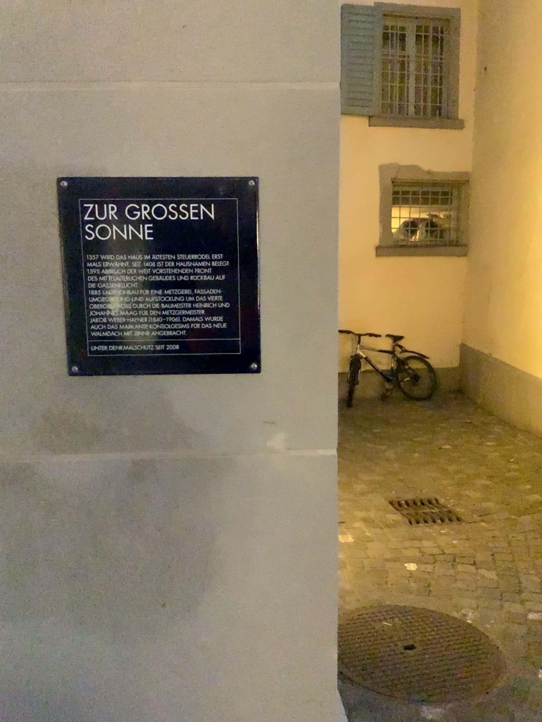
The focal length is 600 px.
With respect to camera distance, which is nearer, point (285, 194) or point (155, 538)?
point (285, 194)

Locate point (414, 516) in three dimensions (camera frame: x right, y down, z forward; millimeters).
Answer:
(936, 1053, 3879)

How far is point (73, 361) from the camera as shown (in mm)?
874

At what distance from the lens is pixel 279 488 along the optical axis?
910 mm

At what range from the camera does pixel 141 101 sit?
0.83 m

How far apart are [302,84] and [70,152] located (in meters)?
0.34

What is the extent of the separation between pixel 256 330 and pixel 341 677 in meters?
1.81

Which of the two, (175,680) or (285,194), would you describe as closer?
(285,194)

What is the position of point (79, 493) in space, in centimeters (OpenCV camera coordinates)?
(-29, 21, 90)

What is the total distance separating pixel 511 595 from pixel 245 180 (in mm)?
2702

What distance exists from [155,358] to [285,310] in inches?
7.9

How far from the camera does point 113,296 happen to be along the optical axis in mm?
862

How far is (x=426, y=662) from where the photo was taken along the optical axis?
7.54ft

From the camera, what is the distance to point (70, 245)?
0.85 meters

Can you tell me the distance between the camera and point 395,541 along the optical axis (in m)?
3.48

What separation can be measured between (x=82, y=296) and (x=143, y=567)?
0.42 metres

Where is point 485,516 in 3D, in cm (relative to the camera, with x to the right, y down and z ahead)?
(138, 105, 386)

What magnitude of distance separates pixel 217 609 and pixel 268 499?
192mm

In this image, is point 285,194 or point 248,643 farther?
point 248,643

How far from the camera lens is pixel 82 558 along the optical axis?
3.01ft

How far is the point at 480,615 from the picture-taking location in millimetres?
2666
